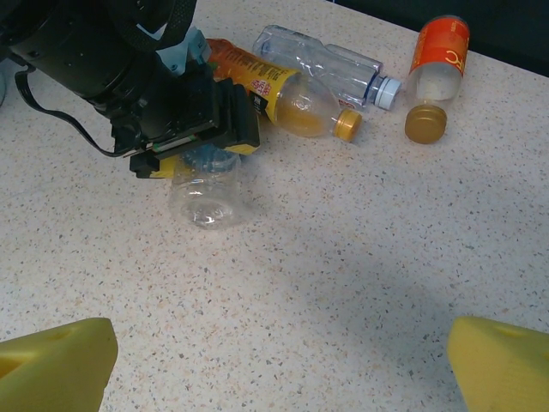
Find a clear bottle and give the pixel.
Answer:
(322, 60)

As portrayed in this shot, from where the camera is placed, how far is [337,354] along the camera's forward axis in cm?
26.6

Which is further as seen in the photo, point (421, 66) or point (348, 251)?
point (421, 66)

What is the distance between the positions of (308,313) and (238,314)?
5.9cm

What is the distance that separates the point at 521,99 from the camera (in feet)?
1.315

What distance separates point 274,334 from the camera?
0.904 ft

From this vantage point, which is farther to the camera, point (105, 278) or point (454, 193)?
point (454, 193)

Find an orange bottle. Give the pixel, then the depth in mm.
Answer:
[274,90], 344 mm

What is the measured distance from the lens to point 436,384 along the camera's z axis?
25.1cm

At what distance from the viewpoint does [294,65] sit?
39.6 cm

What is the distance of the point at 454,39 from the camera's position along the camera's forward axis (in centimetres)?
37.0

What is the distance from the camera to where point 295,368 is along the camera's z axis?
26.2 cm

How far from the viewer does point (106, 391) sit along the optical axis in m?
0.258

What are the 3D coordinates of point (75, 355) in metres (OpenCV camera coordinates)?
(-0.046, 0.034, 0.077)

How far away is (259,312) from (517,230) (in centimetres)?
25.3

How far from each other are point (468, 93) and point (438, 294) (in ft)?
0.884

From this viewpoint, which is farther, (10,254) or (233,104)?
(10,254)

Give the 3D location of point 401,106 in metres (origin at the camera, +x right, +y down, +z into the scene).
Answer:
(0.151, -0.125, 0.404)

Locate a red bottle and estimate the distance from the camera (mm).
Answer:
(437, 56), 359 mm

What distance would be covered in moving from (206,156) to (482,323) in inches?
10.38
